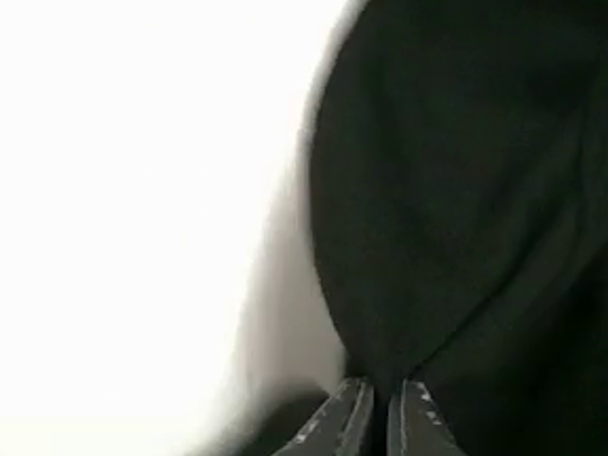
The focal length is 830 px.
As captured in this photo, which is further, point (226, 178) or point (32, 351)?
point (226, 178)

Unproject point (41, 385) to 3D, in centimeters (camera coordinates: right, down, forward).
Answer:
(-8.2, 5.0, 26.7)

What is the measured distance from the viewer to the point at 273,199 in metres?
0.305

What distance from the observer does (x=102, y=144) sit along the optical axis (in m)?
0.301

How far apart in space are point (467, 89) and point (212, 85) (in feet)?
0.309

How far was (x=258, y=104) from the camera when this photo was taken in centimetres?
31.8

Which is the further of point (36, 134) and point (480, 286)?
point (36, 134)

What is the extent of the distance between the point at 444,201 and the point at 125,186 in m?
0.111

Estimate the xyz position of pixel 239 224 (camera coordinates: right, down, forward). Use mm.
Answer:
(-22, -1, 299)

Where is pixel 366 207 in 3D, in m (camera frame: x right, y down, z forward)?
(0.022, -0.007, 0.289)

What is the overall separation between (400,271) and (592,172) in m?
0.079

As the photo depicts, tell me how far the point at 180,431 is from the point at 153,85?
0.126 m

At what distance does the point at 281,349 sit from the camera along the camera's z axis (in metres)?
0.285

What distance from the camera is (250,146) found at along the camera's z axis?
0.311m

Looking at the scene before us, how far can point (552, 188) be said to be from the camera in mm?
285

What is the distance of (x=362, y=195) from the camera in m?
0.291

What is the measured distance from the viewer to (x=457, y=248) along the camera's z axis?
0.279m

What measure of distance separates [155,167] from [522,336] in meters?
0.141

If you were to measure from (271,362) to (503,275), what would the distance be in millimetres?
85

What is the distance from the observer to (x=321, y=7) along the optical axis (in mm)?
339
